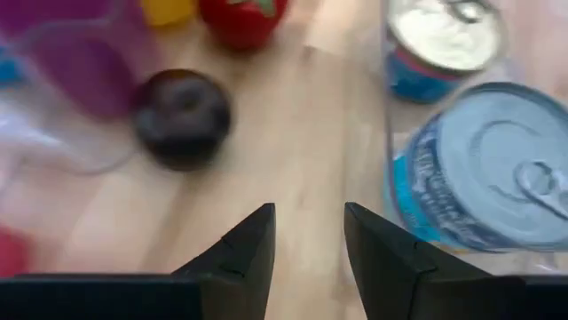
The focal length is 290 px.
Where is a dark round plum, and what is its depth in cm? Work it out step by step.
Pixel: (182, 119)
Edge pixels: (138, 91), (221, 143)
Apparent size = sqrt((221 - 138)^2 + (143 - 91)^2) = 98 px
Physical size ≈ 5.0 cm
Distance = focal length * physical size / apparent size = 290 * 5.0 / 98 = 14.8 cm
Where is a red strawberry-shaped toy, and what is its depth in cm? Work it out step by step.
Pixel: (244, 18)
Edge pixels: (207, 25), (278, 25)
Apparent size = 278 - 207 = 71 px
Physical size ≈ 4.8 cm
Distance = focal length * physical size / apparent size = 290 * 4.8 / 71 = 19.6 cm
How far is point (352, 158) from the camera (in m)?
0.202
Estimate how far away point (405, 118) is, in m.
0.218
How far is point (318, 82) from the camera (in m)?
0.221
